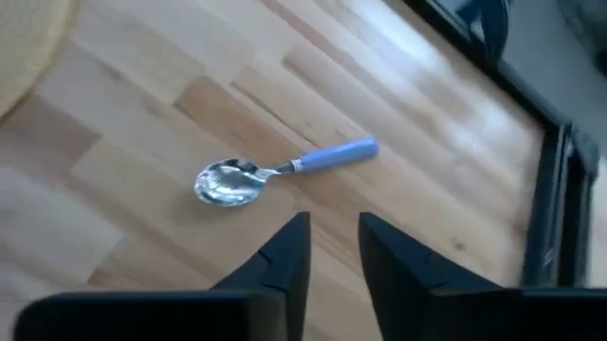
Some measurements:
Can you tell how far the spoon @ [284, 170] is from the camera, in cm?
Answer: The camera is 24.7 centimeters from the spoon @ [284, 170].
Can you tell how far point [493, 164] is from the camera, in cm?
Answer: The camera is 36.6 centimeters from point [493, 164].
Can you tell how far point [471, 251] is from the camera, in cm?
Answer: The camera is 31.4 centimeters from point [471, 251].
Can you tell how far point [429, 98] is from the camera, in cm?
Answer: The camera is 34.8 centimeters from point [429, 98].
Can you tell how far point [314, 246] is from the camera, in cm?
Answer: The camera is 24.5 centimeters from point [314, 246].
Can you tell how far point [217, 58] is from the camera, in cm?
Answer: The camera is 25.3 centimeters from point [217, 58].
